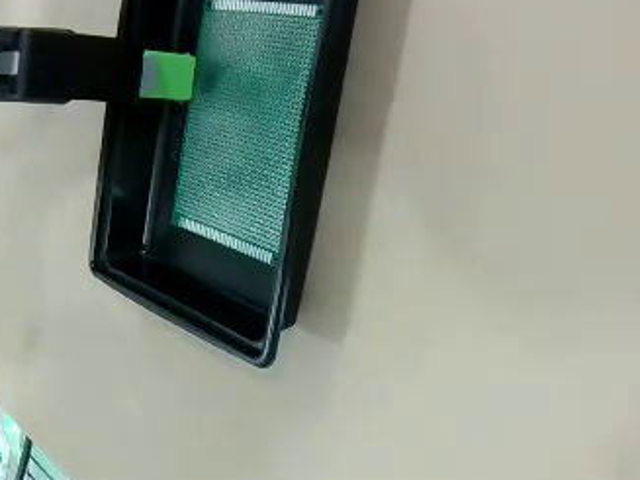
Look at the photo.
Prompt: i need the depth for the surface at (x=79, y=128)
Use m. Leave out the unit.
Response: 0.429

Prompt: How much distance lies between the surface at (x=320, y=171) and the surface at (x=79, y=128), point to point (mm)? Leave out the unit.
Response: 209

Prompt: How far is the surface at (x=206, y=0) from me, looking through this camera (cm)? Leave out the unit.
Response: 34.4

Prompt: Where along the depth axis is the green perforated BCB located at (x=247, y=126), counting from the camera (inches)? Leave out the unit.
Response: 13.0

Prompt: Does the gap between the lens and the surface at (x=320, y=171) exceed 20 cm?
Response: yes

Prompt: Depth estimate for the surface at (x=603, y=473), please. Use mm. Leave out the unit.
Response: 228

